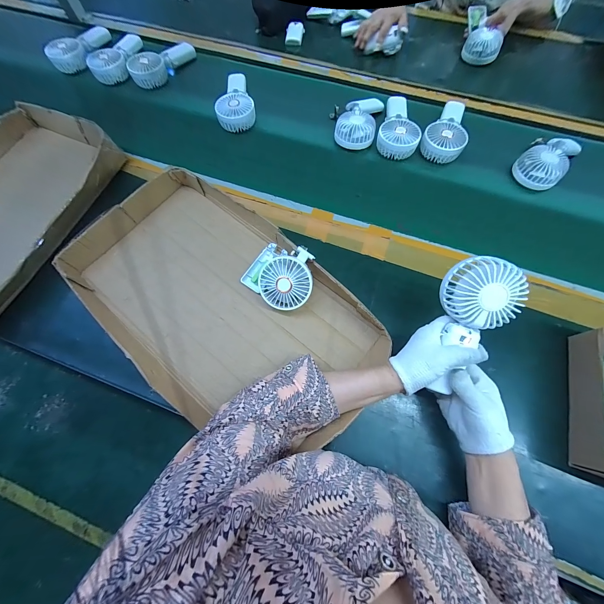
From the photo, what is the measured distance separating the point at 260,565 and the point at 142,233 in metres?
0.549

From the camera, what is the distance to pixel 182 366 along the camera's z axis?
0.437m

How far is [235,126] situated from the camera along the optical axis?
0.612 m

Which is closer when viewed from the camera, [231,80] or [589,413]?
[589,413]

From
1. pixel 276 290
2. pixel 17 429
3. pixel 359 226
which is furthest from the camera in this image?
pixel 17 429

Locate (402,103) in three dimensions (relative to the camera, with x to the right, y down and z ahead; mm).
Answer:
(235, -462, 610)

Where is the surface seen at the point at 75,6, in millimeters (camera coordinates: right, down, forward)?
(-654, -856, 755)

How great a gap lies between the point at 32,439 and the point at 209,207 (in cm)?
121.5

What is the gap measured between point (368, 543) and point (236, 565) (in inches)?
4.10

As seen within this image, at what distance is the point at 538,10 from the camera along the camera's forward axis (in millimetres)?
691

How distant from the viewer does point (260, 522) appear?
19.3 cm

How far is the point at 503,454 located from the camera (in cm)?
32.4

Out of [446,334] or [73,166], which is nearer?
[446,334]

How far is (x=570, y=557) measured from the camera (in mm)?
348

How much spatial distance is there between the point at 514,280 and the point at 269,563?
353 millimetres

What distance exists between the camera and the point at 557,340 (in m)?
0.439

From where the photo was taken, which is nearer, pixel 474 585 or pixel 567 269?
pixel 474 585

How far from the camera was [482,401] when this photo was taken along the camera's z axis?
1.073 feet

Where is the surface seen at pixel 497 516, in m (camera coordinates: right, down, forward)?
(0.232, 0.255, 0.310)

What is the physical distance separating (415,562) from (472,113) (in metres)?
0.800

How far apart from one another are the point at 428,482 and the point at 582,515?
0.674 ft

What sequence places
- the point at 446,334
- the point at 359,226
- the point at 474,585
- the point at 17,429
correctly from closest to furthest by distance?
the point at 474,585 < the point at 446,334 < the point at 359,226 < the point at 17,429

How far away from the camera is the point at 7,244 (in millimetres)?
679
